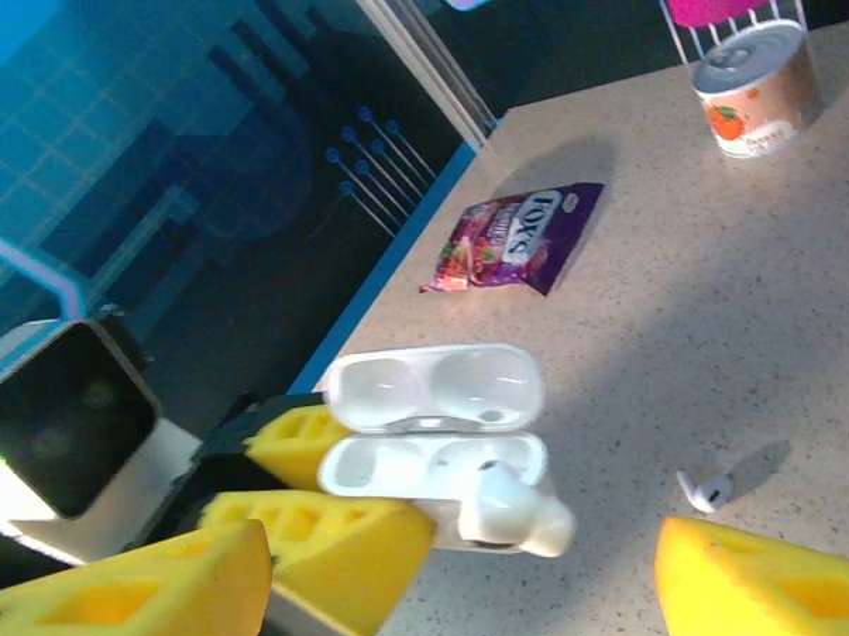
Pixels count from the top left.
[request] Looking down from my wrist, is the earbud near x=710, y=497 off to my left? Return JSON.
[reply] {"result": false}
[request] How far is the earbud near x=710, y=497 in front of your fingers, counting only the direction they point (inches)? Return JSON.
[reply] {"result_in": 6.1}
